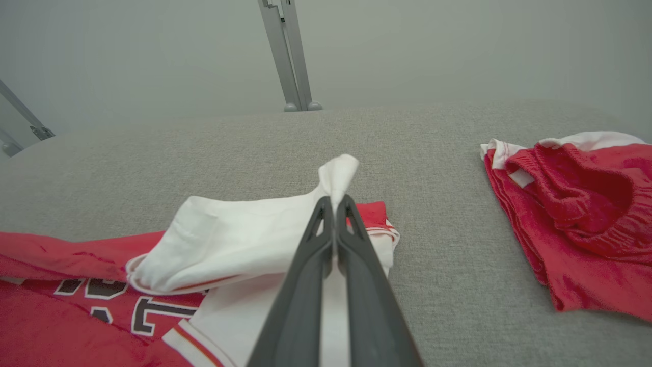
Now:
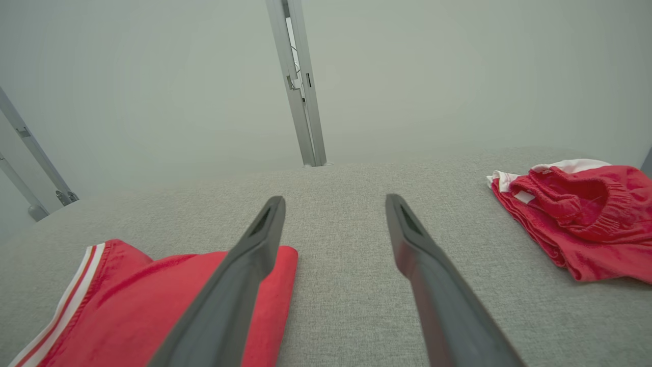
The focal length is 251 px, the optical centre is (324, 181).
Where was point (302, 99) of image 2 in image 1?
[281, 19]
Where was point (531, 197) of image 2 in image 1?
[529, 179]
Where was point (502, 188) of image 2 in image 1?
[496, 164]
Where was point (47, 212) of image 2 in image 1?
[24, 149]
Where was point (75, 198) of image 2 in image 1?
[50, 133]
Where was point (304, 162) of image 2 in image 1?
[287, 100]
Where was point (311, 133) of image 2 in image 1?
[293, 66]
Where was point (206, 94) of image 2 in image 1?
[164, 13]
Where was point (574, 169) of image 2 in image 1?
[594, 146]
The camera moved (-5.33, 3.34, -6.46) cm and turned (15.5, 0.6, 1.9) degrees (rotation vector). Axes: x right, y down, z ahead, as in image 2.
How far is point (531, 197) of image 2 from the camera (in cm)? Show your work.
Match in image 1: (529, 179)
Lens distortion: small
Corrected for the turn = (529, 179) rotated by (-15.5, -0.6, -1.9) degrees = (532, 241)
Shift in y = 241 - 197 = 44 px
Pixels from centre = 241 - 181 = 60 px
Depth = (focal length · move down - pixels from centre · move ahead) / shift = (251 · 3.34 - 60 · (-6.46)) / 44 = (838.34 - (-387.6)) / 44 = 1225.94 / 44 = 27.9 cm
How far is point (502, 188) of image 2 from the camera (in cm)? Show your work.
Match in image 1: (496, 164)
Lens distortion: small
Corrected for the turn = (496, 164) rotated by (-15.5, -0.6, -1.9) degrees = (495, 227)
Shift in y = 227 - 188 = 39 px
Pixels from centre = 227 - 181 = 46 px
Depth = (focal length · move down - pixels from centre · move ahead) / shift = (251 · 3.34 - 46 · (-6.46)) / 39 = (838.34 - (-297.16)) / 39 = 1135.5 / 39 = 29.1 cm
